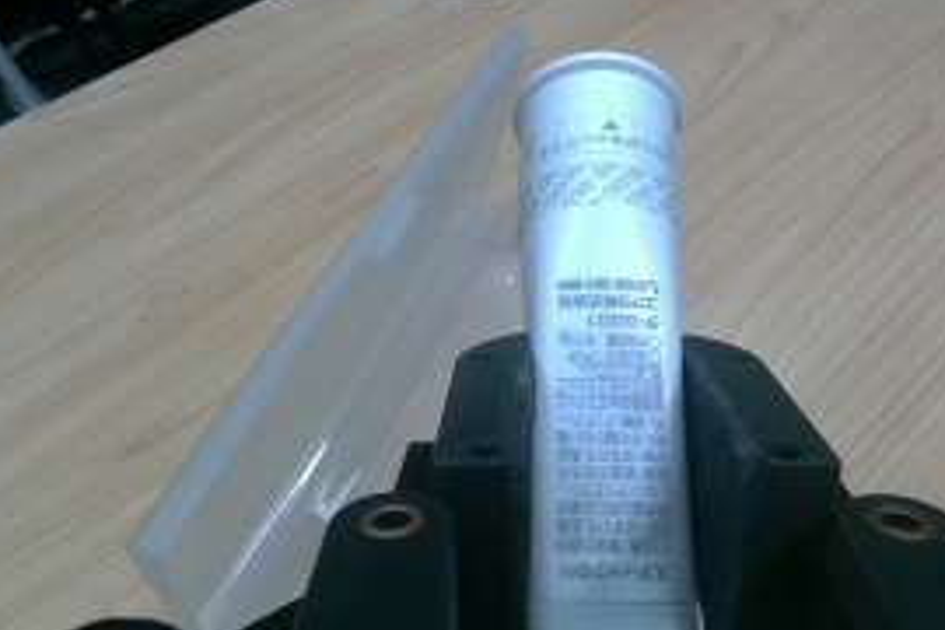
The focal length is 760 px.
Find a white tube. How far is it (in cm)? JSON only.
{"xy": [610, 603], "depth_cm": 8.8}
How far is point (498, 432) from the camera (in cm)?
8.2
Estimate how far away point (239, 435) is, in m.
0.136
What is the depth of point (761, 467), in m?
0.075
